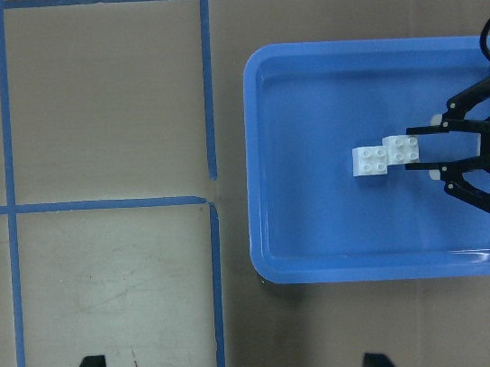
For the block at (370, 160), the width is 3.6 cm.
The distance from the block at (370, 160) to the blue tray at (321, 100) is 9.1 cm.
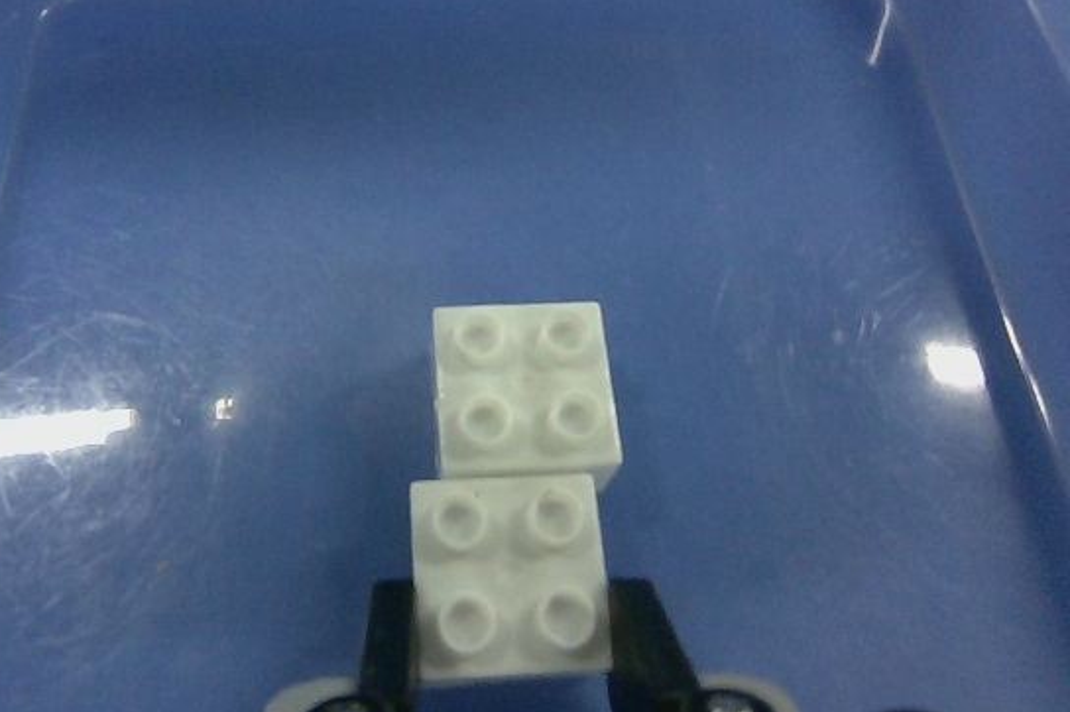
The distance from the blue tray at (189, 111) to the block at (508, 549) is 13.1 cm.
